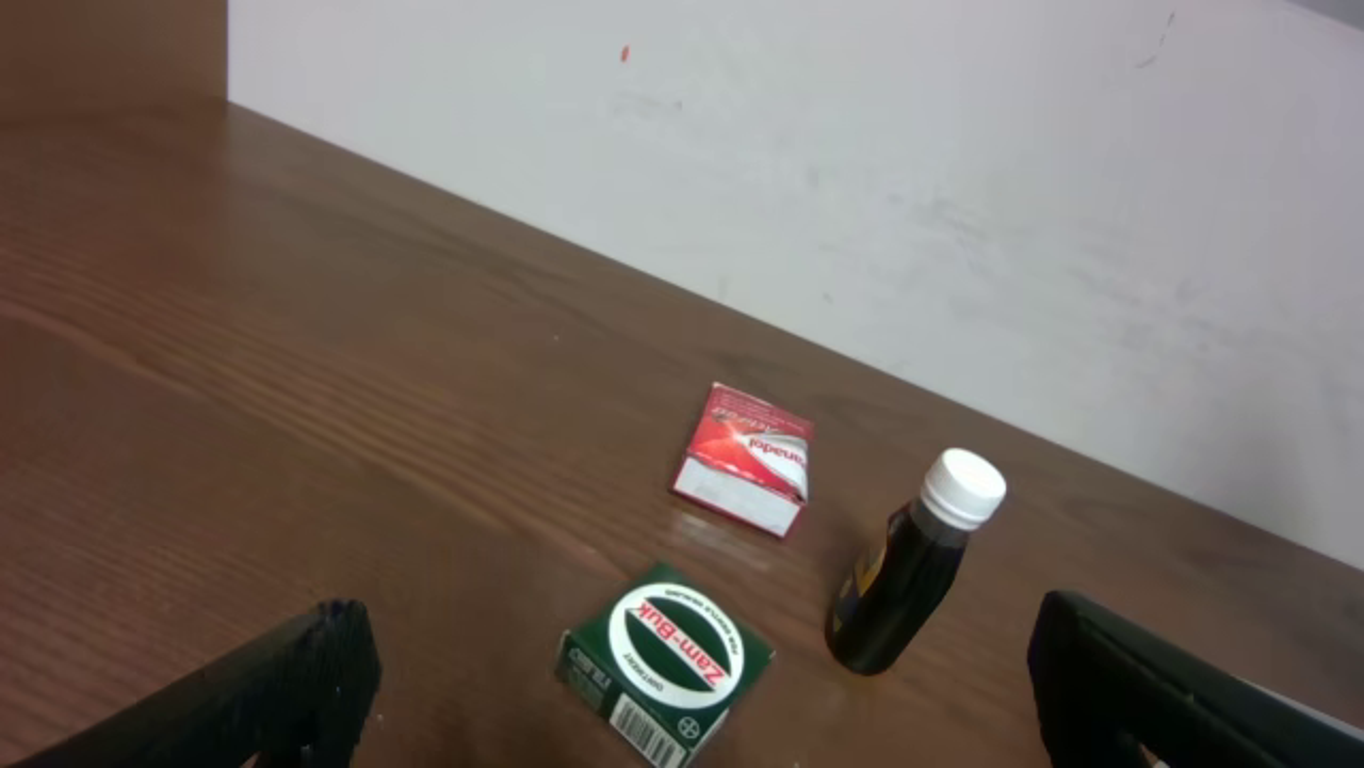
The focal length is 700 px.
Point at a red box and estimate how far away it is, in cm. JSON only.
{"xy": [740, 476], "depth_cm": 36.6}
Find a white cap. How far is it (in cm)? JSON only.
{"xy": [964, 483], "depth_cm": 27.6}
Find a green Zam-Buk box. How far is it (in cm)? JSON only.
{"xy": [661, 662], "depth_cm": 25.7}
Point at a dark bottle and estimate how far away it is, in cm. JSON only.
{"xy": [898, 585], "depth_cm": 29.7}
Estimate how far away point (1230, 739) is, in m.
0.06
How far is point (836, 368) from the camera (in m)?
0.59
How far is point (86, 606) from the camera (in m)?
0.23
